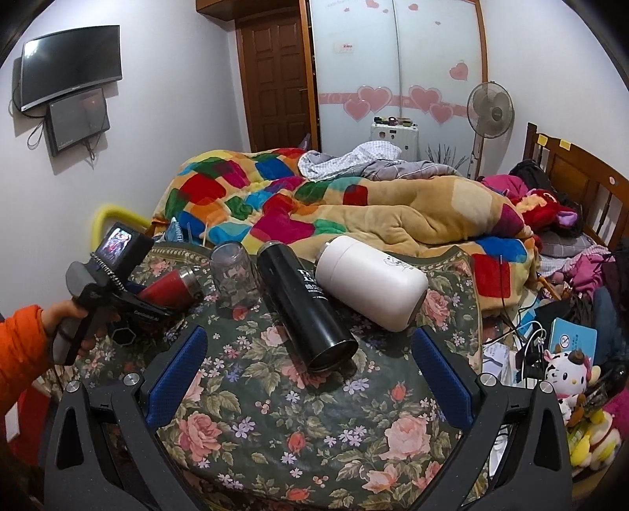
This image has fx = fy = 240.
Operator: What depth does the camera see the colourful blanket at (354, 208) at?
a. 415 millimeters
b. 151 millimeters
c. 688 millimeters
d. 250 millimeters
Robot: c.
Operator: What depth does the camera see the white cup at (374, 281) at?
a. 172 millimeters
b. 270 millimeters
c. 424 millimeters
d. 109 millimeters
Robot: b.
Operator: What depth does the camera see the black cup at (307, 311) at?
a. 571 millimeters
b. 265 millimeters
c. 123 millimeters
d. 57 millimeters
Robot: b.
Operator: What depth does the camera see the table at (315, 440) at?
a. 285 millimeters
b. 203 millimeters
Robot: b.
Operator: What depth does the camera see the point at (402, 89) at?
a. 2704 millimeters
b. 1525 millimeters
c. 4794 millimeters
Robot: b.
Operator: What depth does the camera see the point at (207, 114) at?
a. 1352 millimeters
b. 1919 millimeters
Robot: b.
